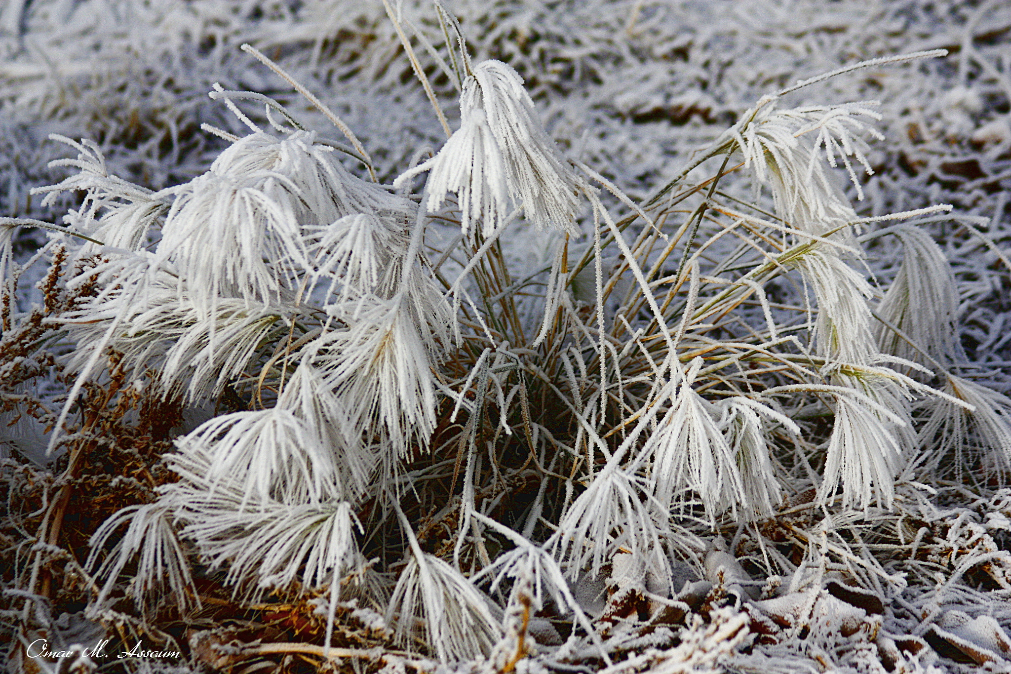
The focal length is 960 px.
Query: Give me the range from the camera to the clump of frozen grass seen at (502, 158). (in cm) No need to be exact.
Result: ~69 centimeters
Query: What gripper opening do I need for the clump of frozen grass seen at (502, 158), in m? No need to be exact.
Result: ~0.12 meters
